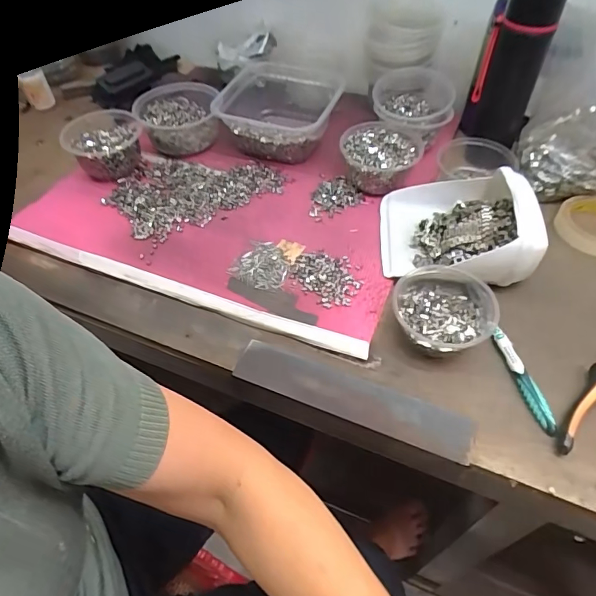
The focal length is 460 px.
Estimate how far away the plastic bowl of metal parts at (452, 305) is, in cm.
50.2
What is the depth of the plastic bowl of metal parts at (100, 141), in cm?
69.3
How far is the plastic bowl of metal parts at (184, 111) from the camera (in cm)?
73.1
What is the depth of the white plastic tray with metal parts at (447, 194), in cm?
55.9
